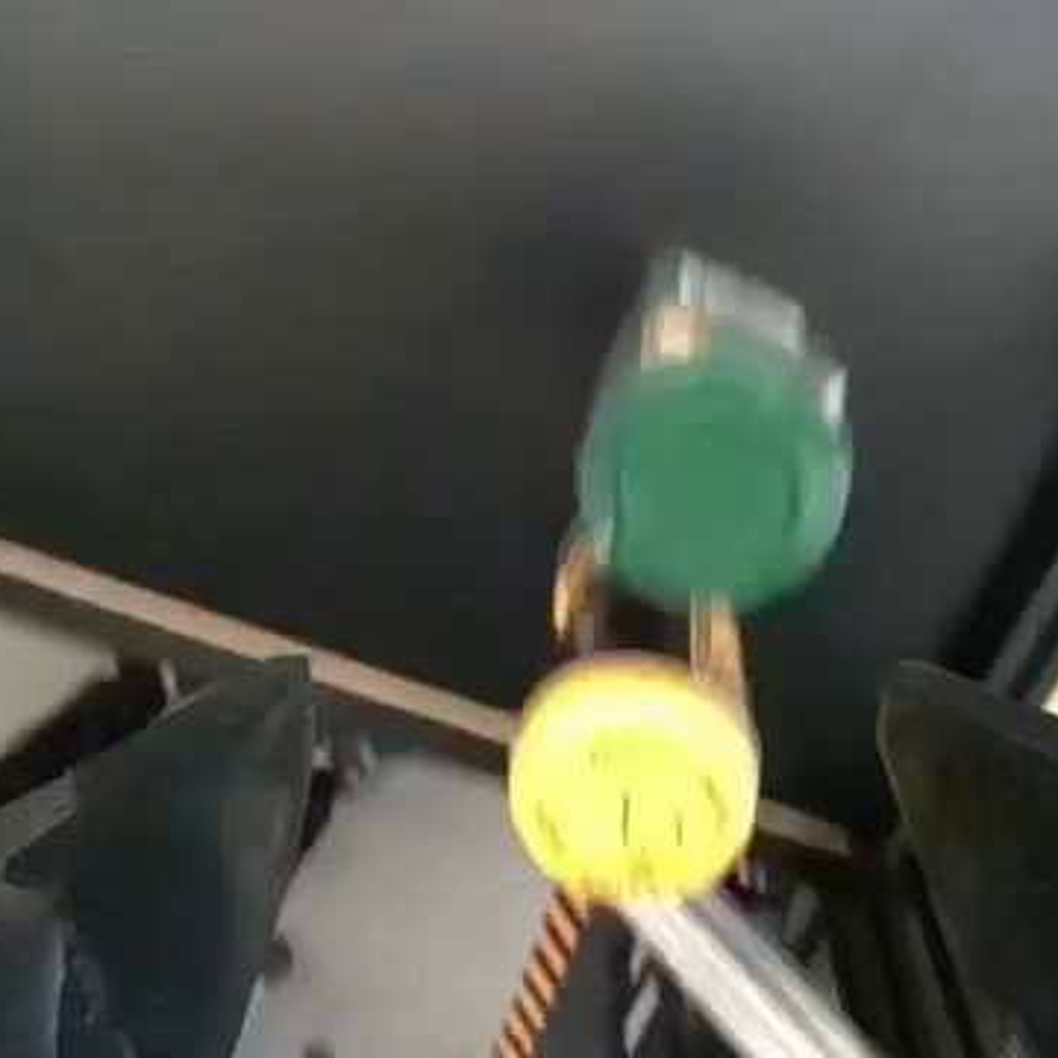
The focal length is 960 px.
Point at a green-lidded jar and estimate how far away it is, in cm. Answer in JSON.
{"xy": [718, 442], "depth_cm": 16.5}
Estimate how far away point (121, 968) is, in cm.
6.6
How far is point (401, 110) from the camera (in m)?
0.251
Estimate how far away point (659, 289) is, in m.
0.259
